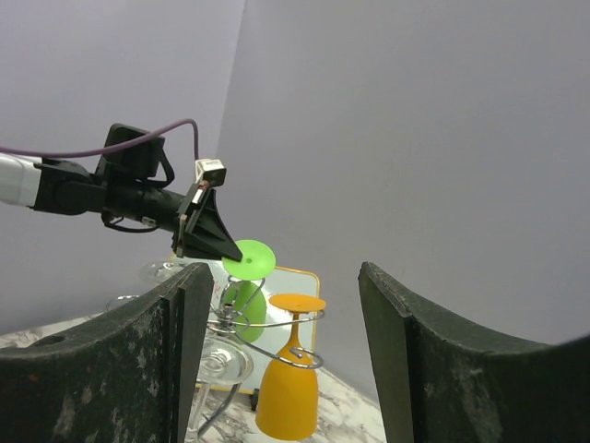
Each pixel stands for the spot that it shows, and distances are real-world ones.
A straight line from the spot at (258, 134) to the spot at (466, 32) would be 56 cm long.
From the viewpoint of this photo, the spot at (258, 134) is 102 cm away.
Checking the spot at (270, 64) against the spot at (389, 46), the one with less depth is the spot at (389, 46).
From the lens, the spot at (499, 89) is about 66 cm away.
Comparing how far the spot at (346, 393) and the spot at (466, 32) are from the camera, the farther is the spot at (346, 393).
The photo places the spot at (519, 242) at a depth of 66 cm.
